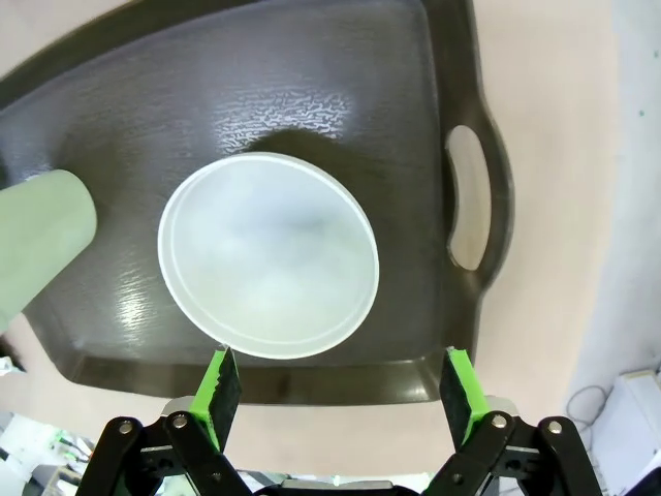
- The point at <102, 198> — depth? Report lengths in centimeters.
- That's 23.3 centimeters.
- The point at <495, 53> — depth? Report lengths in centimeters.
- That's 17.5 centimeters.
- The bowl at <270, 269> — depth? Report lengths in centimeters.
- That's 23.3 centimeters.
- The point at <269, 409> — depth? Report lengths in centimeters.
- That's 32.1 centimeters.
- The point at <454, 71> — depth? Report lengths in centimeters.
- That's 17.0 centimeters.
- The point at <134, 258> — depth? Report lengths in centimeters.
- That's 25.4 centimeters.
